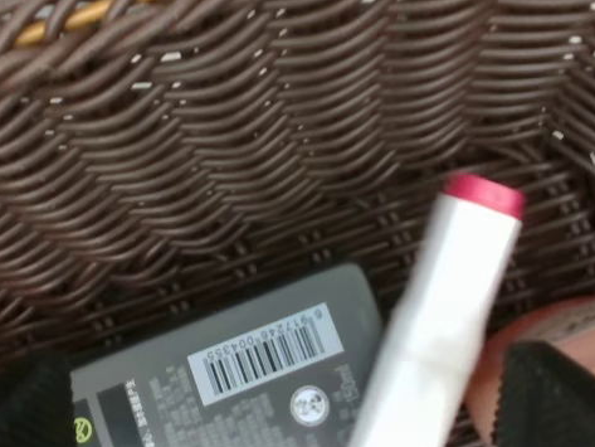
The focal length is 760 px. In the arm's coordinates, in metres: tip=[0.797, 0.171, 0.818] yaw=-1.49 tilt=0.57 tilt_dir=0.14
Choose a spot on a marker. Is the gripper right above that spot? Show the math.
Marker: pixel (427, 345)
Spot straight below the gripper: (286, 356)
Offset right in the image ≈ 0.028 m
Offset up in the image ≈ 0.003 m
Image right, in the arm's axes = (cos(yaw), sin(yaw)) = (cos(-1.49), sin(-1.49)) = (0.081, -0.997)
Image up, in the arm's axes = (-sin(yaw), cos(yaw)) = (0.997, 0.081)
Move = offset right × image right + offset up × image up = 0.028 × (0.081, -0.997) + 0.003 × (0.997, 0.081) = (0.005, -0.028) m
Target = tip + move = (0.797, 0.171) + (0.005, -0.028) = (0.802, 0.143) m
Distance to move = √(0.005² + (-0.028)²) = 0.028 m
Lined up (within 0.02 m)? 0.028 ≥ 0.02, so no
